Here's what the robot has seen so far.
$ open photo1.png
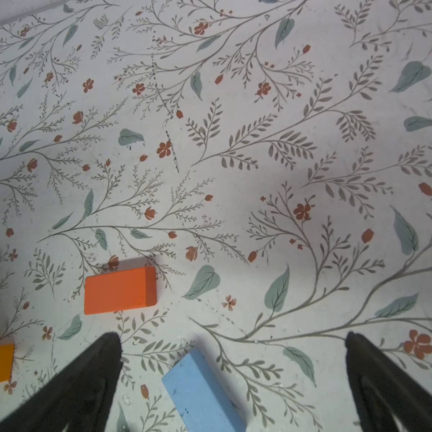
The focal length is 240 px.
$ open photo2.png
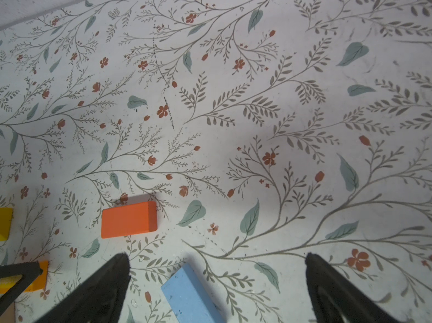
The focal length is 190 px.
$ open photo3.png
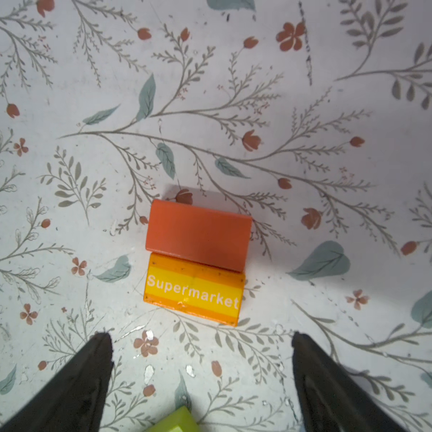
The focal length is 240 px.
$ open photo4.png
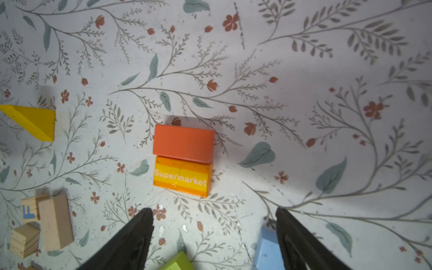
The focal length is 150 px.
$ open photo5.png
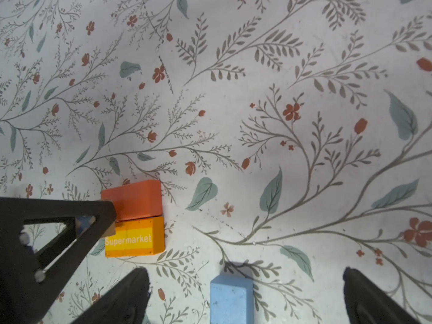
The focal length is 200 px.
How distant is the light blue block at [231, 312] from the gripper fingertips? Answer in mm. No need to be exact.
65 mm
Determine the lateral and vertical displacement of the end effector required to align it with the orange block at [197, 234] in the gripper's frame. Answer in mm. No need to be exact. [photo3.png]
left by 1 mm / up by 14 mm
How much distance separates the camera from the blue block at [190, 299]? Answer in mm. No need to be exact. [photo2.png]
164 mm
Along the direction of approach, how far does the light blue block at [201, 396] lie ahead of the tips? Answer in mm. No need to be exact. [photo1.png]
33 mm
